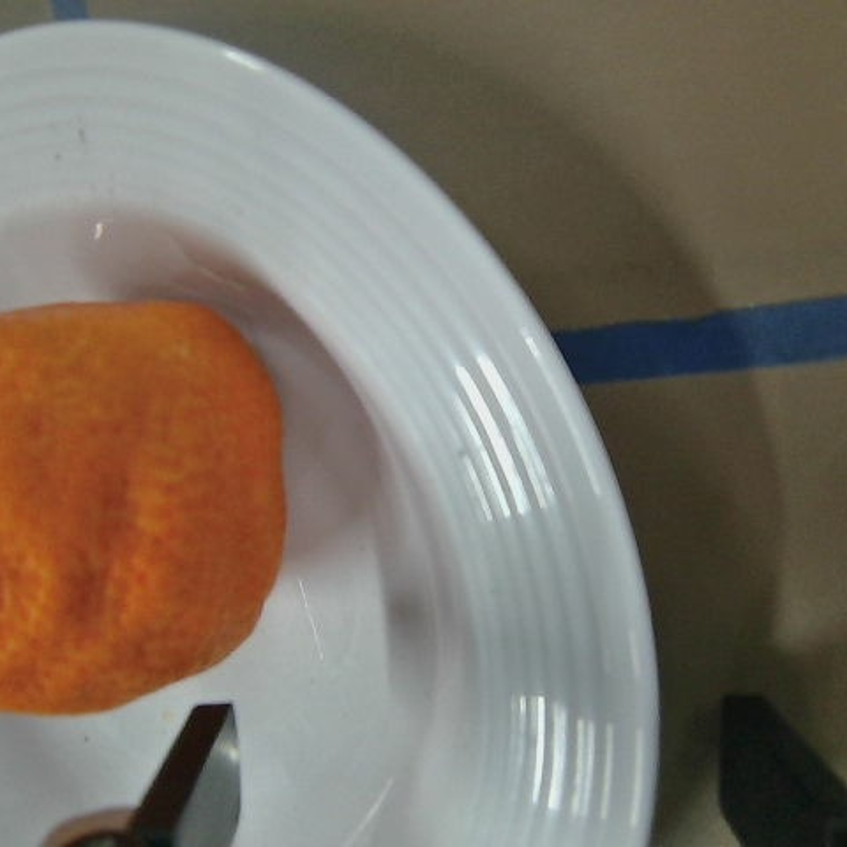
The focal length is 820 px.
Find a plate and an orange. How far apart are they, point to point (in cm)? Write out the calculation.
Plate: at (442, 680), depth ≈ 15.3 cm
Orange: at (66, 475), depth ≈ 11.8 cm
Gap in the image plane ≈ 6.9 cm
Depth gap = 15.3 − 11.8 = 3.5 cm
Straight-line distance = √(gap in the image plane² + depth gap²) = √(6.9² + 3.5²) = 7.7 cm
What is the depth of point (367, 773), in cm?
17.2
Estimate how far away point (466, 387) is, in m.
0.127
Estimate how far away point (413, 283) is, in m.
0.126
